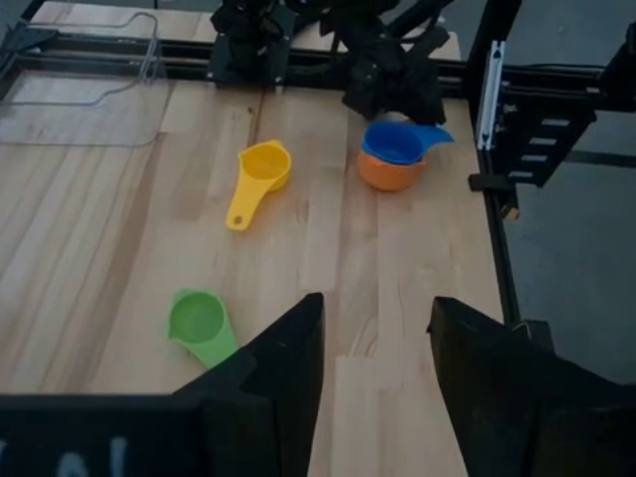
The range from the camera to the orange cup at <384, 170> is 55.7 cm.
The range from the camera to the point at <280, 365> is 6.9 cm.
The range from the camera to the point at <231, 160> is 62.4 cm.
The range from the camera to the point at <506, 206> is 60.9 cm.
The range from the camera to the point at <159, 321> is 49.4 cm.
